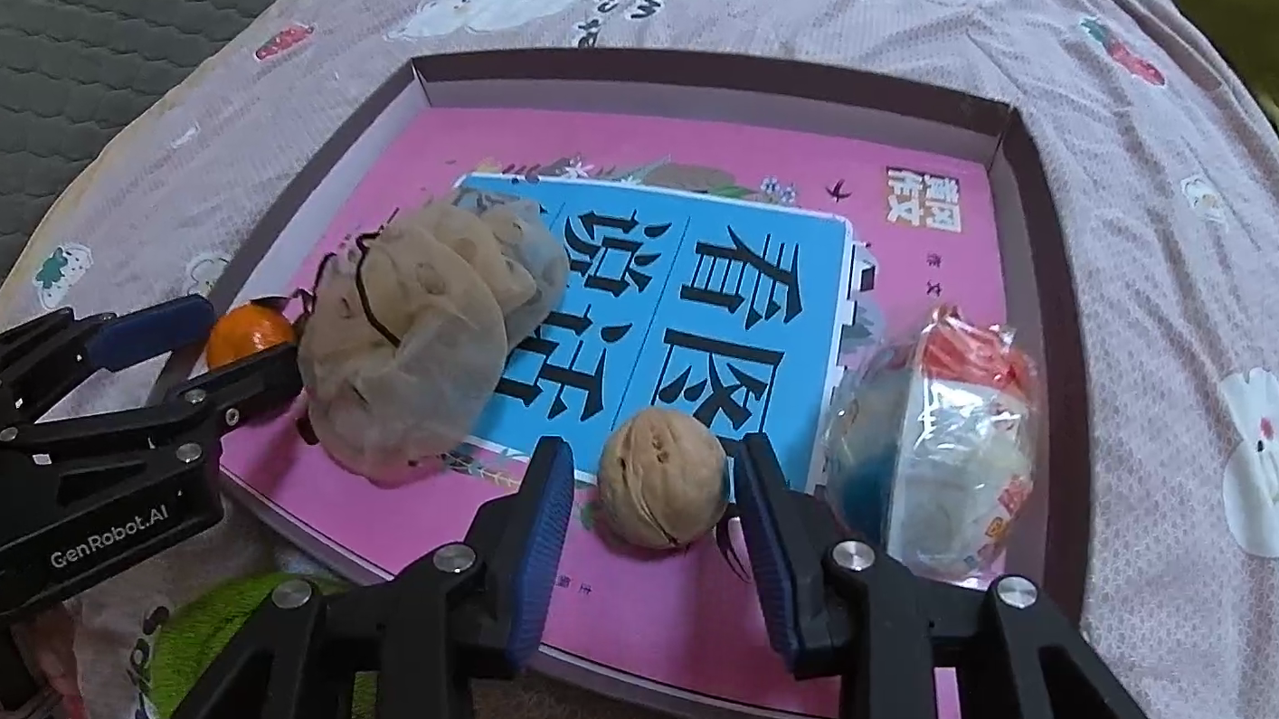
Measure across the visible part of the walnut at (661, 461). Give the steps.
Physical size ≈ 3.5 cm
Edges: (661, 407), (661, 551)
Apparent size = 551 − 407 = 144 px
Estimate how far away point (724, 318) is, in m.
0.175
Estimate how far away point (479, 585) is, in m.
0.067
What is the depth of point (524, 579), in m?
0.068
